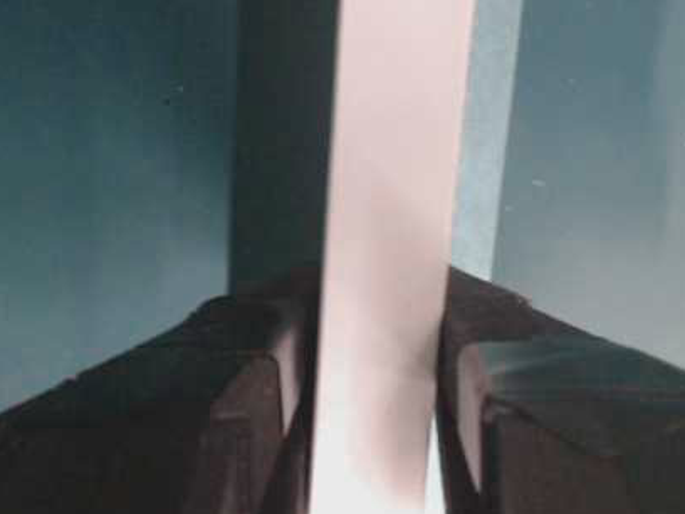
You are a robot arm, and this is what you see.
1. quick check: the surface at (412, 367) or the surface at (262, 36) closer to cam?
surface at (412, 367)
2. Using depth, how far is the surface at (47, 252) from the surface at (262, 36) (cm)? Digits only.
5.1
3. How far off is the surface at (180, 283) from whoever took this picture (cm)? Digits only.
18.0
